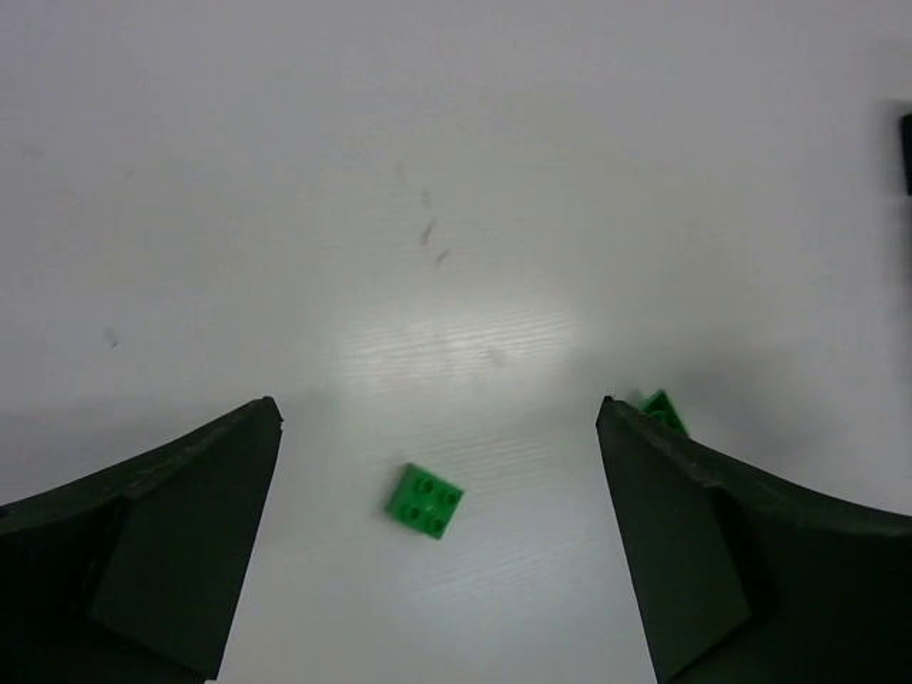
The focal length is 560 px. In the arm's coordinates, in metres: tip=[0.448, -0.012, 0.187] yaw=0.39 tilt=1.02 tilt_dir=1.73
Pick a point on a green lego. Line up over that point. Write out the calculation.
Green lego: pixel (422, 505)
Where the gripper would land: (338, 409)
Gap right in the image ≈ 0.046 m
Gap up in the image ≈ -0.054 m
Image right, in the arm's axes = (cos(yaw), sin(yaw)) = (cos(0.39), sin(0.39)) = (0.925, 0.380)
Image up, in the arm's axes = (-sin(yaw), cos(yaw)) = (-0.380, 0.925)
Move = gap right · image right + gap up · image up = 0.046 · (0.925, 0.380) + (-0.054) · (-0.380, 0.925) = (0.063, -0.032) m
Goal = tip + move = (0.448, -0.012) + (0.063, -0.032) = (0.511, -0.044) m
Length of the move = √(0.063² + (-0.032)²) = 0.071 m
Already lined up (within 0.02 m)? 0.071 ≥ 0.02, so no
